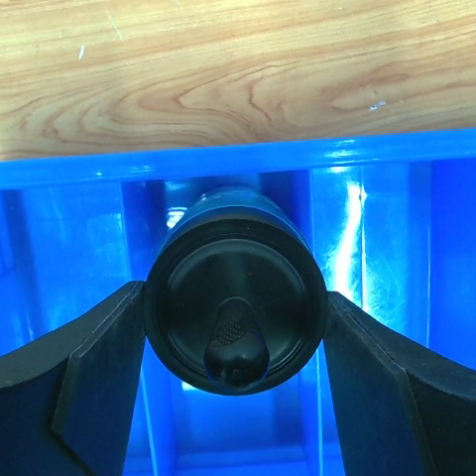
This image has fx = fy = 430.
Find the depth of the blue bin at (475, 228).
The blue bin at (475, 228) sits about 20.7 cm away.
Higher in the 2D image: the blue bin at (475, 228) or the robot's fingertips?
In the 2D image, the blue bin at (475, 228) appears higher than the robot's fingertips.
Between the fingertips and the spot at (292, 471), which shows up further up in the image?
In the image, the fingertips appear further up.
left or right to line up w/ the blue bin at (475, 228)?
Right!
